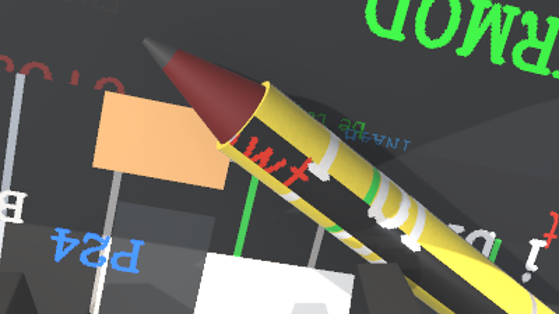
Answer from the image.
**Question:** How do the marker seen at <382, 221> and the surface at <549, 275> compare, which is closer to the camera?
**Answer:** marker seen at <382, 221>

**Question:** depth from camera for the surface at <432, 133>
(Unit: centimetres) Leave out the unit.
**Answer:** 12.3

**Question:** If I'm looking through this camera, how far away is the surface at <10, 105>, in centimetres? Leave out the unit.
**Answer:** 10.4

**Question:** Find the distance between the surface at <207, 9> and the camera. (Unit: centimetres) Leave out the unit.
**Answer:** 10.7

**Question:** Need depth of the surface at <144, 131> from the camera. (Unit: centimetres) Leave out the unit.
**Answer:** 11.1

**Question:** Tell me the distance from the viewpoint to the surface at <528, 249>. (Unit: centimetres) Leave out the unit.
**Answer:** 13.6

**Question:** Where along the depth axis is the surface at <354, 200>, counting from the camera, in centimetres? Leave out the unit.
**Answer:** 10.5

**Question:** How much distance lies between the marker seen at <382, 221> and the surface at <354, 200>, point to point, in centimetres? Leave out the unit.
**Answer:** 0.8

